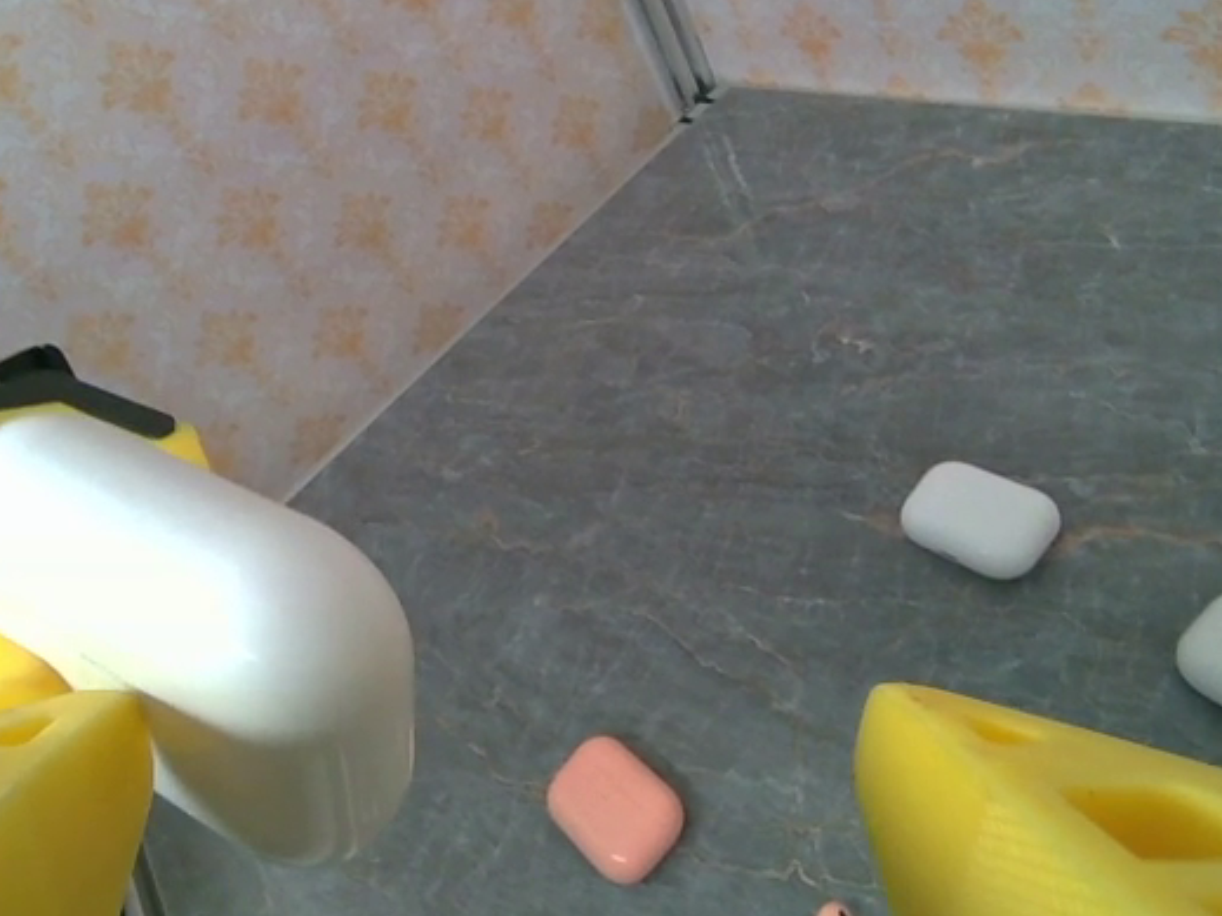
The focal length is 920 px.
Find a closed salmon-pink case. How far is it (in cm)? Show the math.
Location: (615, 808)
Edge pixels: (567, 761), (663, 858)
Span in the image = √((663 - 567)² + (858 - 761)²) = 136 px
True span ≈ 5.7 cm
Distance = focal length · true span / span in the image = 920 · 5.7 / 136 = 38.6 cm
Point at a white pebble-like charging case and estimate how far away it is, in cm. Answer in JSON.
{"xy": [189, 627], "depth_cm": 8.5}
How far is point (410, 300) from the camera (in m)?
0.799
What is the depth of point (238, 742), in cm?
8.6
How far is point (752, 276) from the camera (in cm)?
61.3
